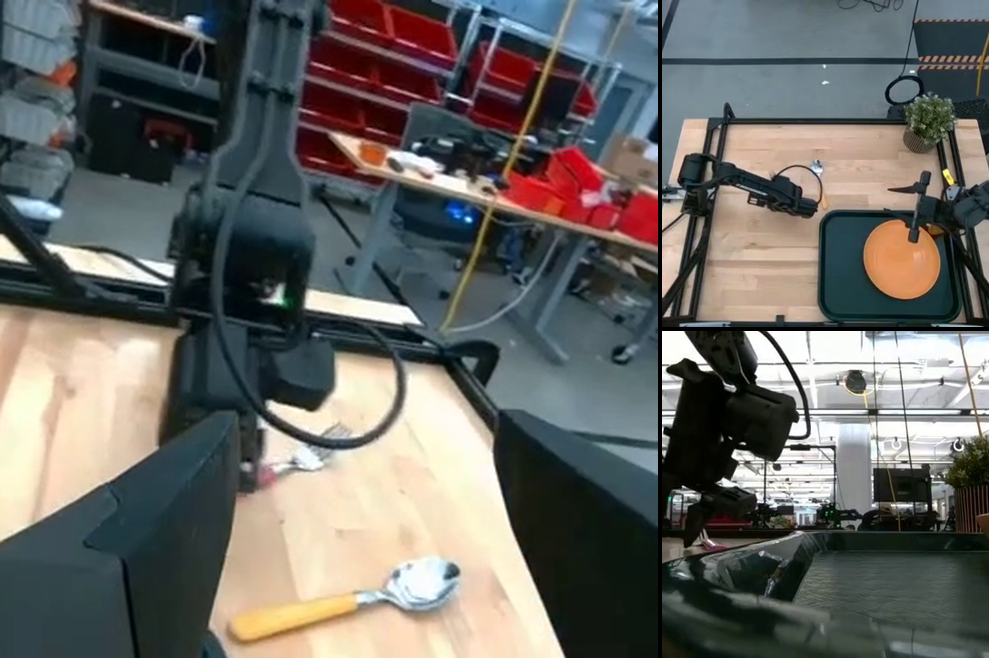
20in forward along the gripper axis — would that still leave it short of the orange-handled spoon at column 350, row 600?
Nope.
